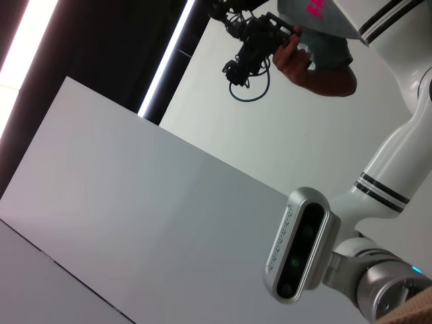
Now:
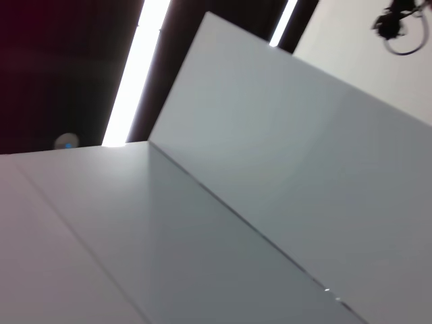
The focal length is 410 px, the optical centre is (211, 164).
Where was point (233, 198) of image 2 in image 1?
[93, 275]
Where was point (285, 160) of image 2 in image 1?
[148, 231]
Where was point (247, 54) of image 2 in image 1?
[107, 122]
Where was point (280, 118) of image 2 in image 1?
[142, 187]
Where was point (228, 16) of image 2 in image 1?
[94, 81]
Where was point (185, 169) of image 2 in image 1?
[36, 245]
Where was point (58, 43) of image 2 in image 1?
out of view
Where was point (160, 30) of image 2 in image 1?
[19, 90]
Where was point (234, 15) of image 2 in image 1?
[101, 81]
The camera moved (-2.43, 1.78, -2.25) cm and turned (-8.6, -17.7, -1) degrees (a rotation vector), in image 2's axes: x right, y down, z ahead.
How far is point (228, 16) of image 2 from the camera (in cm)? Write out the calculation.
In image 1: (94, 81)
Lens distortion: small
Without the rotation = (94, 81) rotated by (8.6, 17.7, 1) degrees = (224, 18)
Parallax in x = 224 - 228 = -4 px, too small to triangulate
Depth ≈ 387.1 cm
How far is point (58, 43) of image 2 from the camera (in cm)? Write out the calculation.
In image 1: out of view, so can't triangulate
Depth ≈ 322.1 cm
